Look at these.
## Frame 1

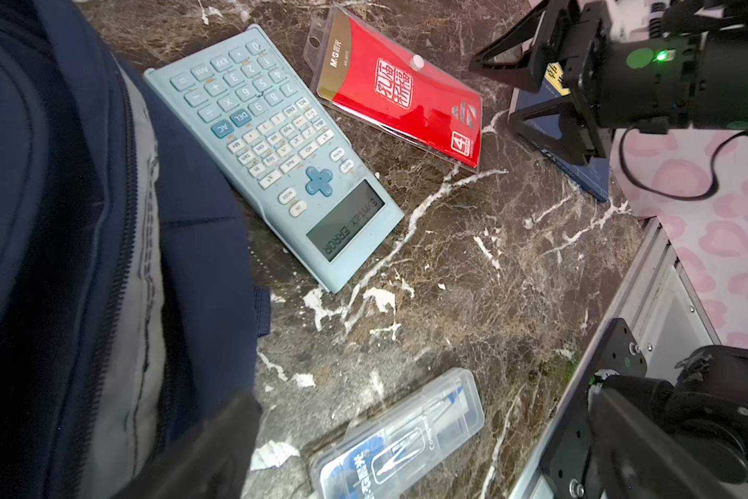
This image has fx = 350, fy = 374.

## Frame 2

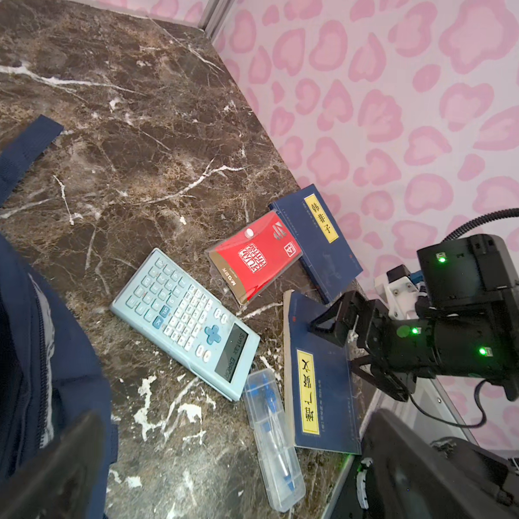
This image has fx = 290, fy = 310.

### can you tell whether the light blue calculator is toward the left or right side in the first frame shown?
left

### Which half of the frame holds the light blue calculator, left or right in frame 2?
left

